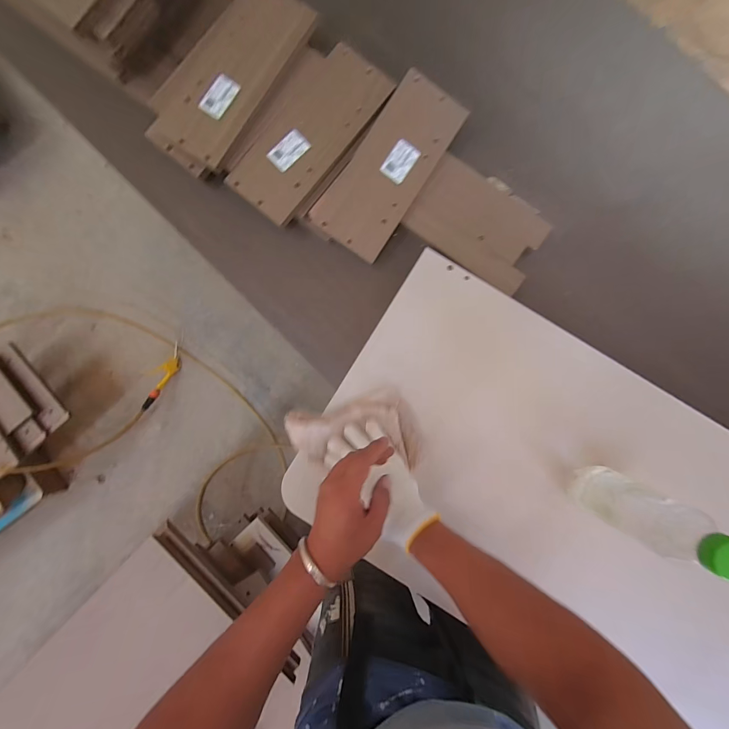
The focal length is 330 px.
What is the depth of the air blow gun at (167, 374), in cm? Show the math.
Endpoints: (179, 348), (140, 412)
Real size ≈ 27.9 cm
Apparent size = √((179 - 140)² + (412 - 348)²) = 75 px
Distance = focal length · real size / apparent size = 330 · 27.9 / 75 = 122.8 cm
